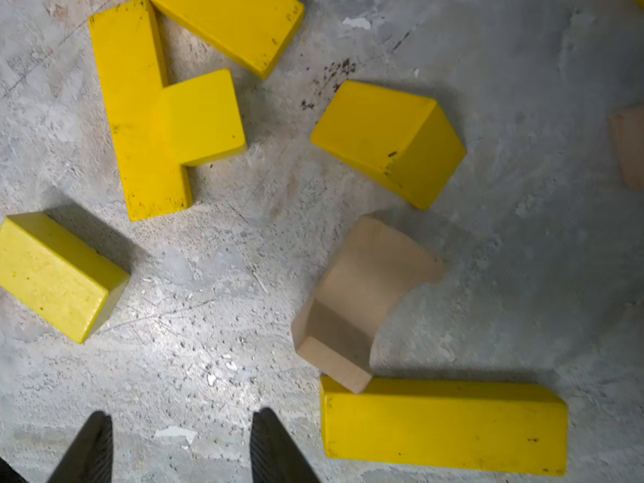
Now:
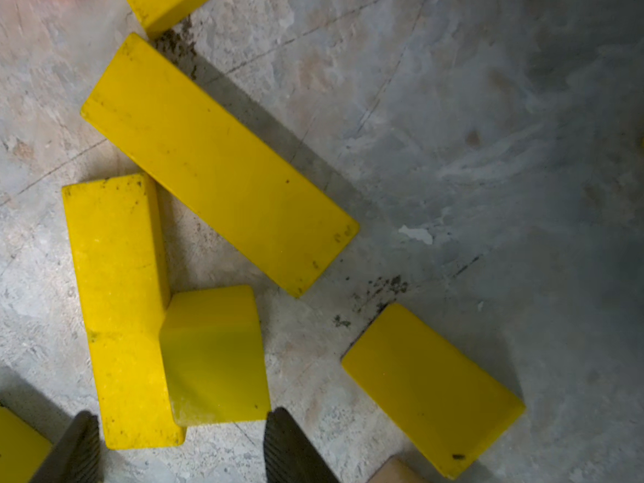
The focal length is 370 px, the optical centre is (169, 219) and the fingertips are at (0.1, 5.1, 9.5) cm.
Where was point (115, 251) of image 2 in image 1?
[127, 58]
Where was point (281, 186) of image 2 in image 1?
out of view
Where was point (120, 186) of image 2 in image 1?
[129, 8]
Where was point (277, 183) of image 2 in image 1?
out of view
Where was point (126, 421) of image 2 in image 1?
[143, 194]
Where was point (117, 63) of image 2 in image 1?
out of view
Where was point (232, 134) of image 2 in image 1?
out of view
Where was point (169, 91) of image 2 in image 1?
out of view
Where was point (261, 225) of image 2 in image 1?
[231, 16]
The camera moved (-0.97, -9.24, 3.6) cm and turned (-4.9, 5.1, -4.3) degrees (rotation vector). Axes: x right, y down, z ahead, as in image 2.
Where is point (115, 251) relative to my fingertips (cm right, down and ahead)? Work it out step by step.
In image 1: (127, 58)
Lens distortion: small
With the camera's turn undone = (127, 58) rotated by (4.9, -5.1, 4.3) degrees = (105, 12)
Parallax in y = 12 − 251 = -239 px
Pixels from centre = 12 − 219 = -207 px
Depth = (focal length × move down − pixels from centre × move ahead) ÷ parallax = (370 × (-9.24) − (-207) × 3.6) ÷ (-239) = (-3418.8 − (-745.2)) ÷ (-239) = -2673.6 ÷ (-239) = 11.2 cm
Right of the camera = (x − centre x) × depth ÷ focal length = (115 − 169) × 11.2 ÷ 370 = -1.6 cm
Down from the camera = (y − centre y) × depth ÷ focal length = (251 − 219) × 11.2 ÷ 370 = 1.0 cm
Offset = (right, down, depth) − fingertips = (-1.6, 1.0, 11.2) − (0.1, 5.1, 9.5) = (-1.7, -4.1, 1.7) cm
Between the fingers? no
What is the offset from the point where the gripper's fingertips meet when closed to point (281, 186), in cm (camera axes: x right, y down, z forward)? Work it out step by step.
In image 1: out of view, so can't triangulate
Estimated depth ≈ 11.3 cm
Right of the camera = (x − centre x) × depth ÷ focal length = (281 − 169) × 11.3 ÷ 370 = 3.4 cm
Down from the camera = (y − centre y) × depth ÷ focal length = (186 − 219) × 11.3 ÷ 370 = -1.0 cm
Offset = (right, down, depth) − fingertips = (3.4, -1.0, 11.3) − (0.1, 5.1, 9.5) = (3.3, -6.1, 1.8) cm
Between the fingers? no
